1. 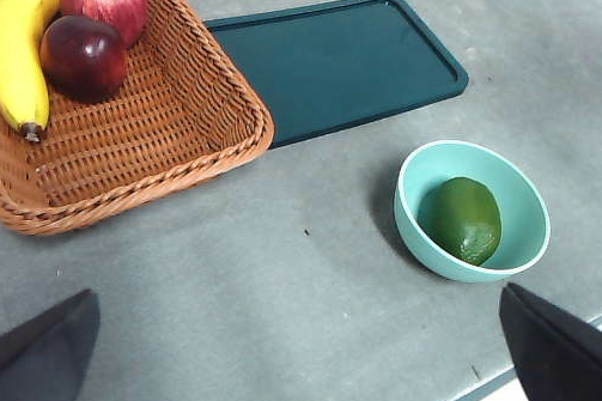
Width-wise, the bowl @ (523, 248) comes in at 12.0 cm.
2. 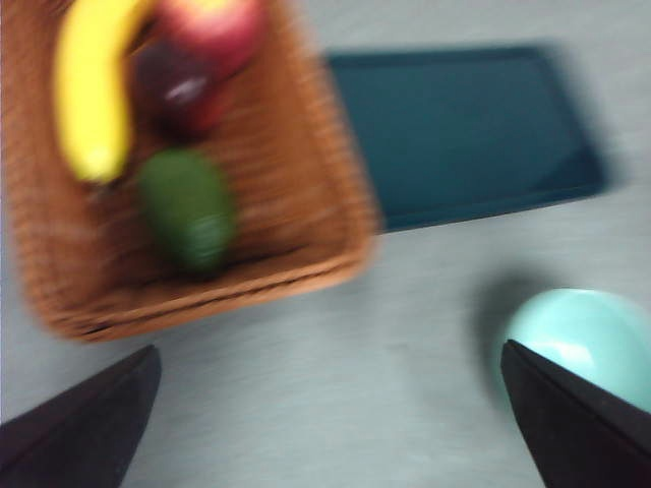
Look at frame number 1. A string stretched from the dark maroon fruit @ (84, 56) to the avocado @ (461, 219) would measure 30.9 cm.
